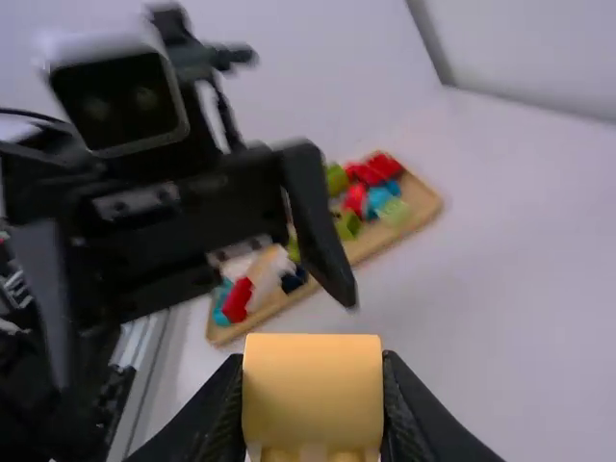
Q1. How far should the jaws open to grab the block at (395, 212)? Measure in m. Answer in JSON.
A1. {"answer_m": 0.036}

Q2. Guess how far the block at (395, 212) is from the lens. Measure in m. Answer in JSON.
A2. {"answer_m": 0.490}

